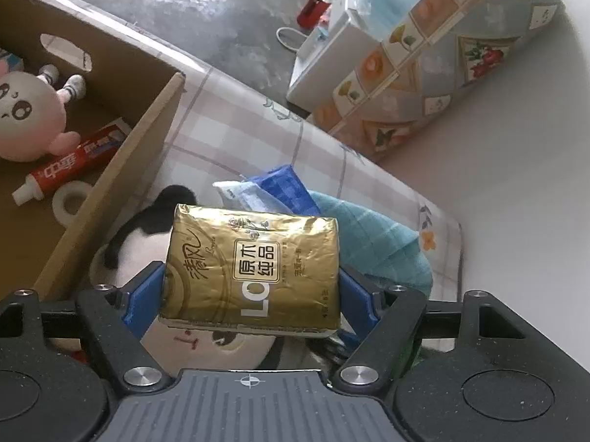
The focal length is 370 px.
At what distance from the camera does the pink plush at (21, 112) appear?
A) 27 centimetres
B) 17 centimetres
A)

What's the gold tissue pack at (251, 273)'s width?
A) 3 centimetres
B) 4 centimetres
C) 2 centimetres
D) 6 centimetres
D)

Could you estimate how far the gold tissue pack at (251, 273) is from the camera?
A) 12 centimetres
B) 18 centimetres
A)

